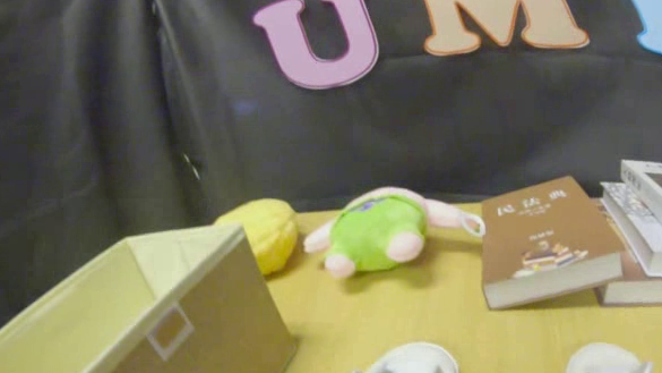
**Does point (132, 99) appear deeper in the image than point (473, 33)? Answer yes or no.**
Yes

**Quick one: depth of point (300, 245)?**
Its depth is about 0.658 m.

**How much distance separates the camera from point (458, 95)?**
Somewhere near 0.781 m.

